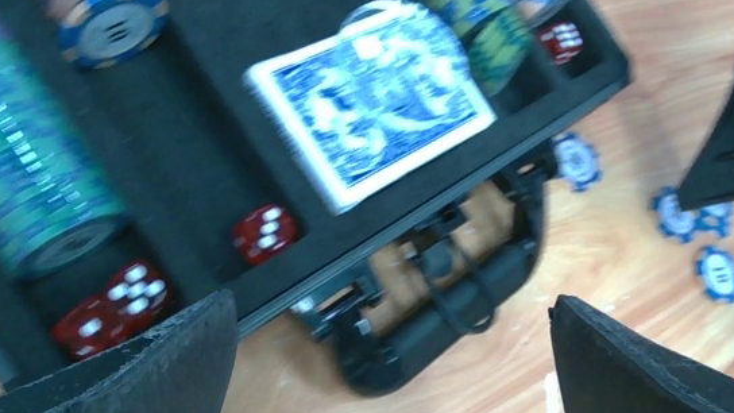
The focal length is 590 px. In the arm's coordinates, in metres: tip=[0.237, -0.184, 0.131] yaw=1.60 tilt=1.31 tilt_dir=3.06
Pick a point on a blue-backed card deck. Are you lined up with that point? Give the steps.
Blue-backed card deck: pixel (358, 151)
Spot straight below the gripper: (286, 376)
Error right in the image ≈ 0.007 m
Error up in the image ≈ 0.079 m
Image right, in the arm's axes = (cos(yaw), sin(yaw)) = (cos(1.60), sin(1.60)) = (-0.029, 1.000)
Image up, in the arm's axes = (-sin(yaw), cos(yaw)) = (-1.000, -0.029)
Move = error right * image right + error up * image up = 0.007 * (-0.029, 1.000) + 0.079 * (-1.000, -0.029) = (-0.079, 0.005) m
Target = tip + move = (0.237, -0.184) + (-0.079, 0.005) = (0.158, -0.179) m
Length of the move = sqrt((-0.079)^2 + 0.005^2) = 0.079 m
Lined up (within 0.02 m)? 0.079 >= 0.02, so no
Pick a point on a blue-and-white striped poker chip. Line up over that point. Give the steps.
Blue-and-white striped poker chip: pixel (715, 266)
Spot straight below the gripper: (286, 376)
Error right in the image ≈ 0.276 m
Error up in the image ≈ 0.090 m
Image right, in the arm's axes = (cos(yaw), sin(yaw)) = (cos(1.60), sin(1.60)) = (-0.029, 1.000)
Image up, in the arm's axes = (-sin(yaw), cos(yaw)) = (-1.000, -0.029)
Move = error right * image right + error up * image up = 0.276 * (-0.029, 1.000) + 0.090 * (-1.000, -0.029) = (-0.098, 0.273) m
Target = tip + move = (0.237, -0.184) + (-0.098, 0.273) = (0.139, 0.089) m
Length of the move = sqrt((-0.098)^2 + 0.273^2) = 0.290 m
Already lined up (within 0.02 m)? 0.290 >= 0.02, so no
